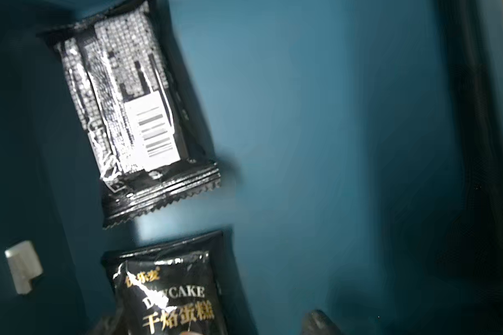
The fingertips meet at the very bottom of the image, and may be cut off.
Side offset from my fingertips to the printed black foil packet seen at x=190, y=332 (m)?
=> left: 0.011
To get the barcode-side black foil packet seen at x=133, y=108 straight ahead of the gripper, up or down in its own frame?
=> up
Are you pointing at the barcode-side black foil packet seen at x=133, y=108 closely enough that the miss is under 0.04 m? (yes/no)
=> No
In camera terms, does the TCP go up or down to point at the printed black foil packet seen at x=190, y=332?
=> down
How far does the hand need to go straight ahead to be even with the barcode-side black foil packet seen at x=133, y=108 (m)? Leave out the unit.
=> 0.050
